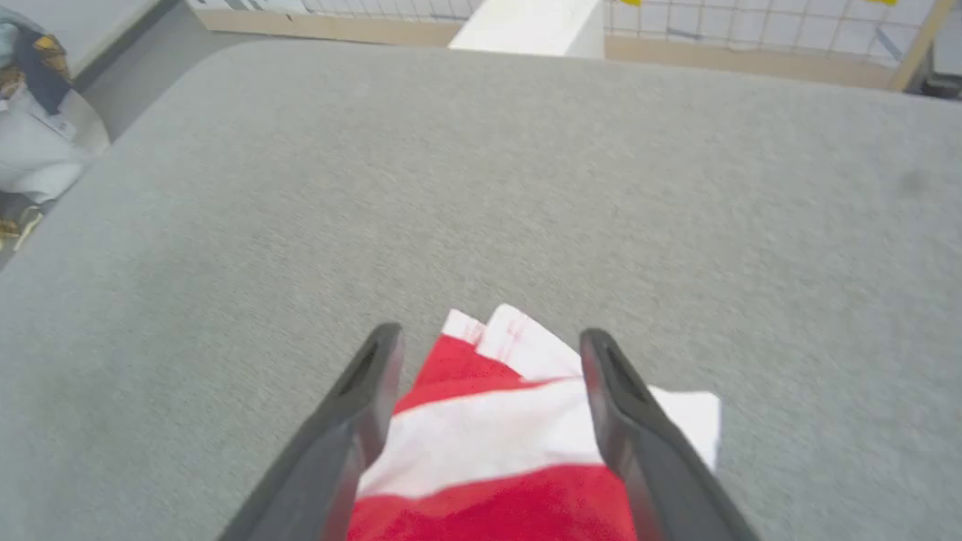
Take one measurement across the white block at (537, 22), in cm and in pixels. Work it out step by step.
Physical span ≈ 23.7 cm
Edge pixels: (469, 19), (603, 26)
Apparent span = √((603 − 469)² + (26 − 19)²) = 134 px
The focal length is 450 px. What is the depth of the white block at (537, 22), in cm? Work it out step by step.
Distance from the camera = focal length × physical span / apparent span = 450 × 23.7 / 134 = 79.6 cm
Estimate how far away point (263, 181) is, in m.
0.35
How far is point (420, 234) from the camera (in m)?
0.28
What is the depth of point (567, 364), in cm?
20.4
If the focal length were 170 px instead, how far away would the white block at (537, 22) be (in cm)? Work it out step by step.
Distance from the camera = focal length × physical span / apparent span = 170 × 23.7 / 134 = 30.1 cm
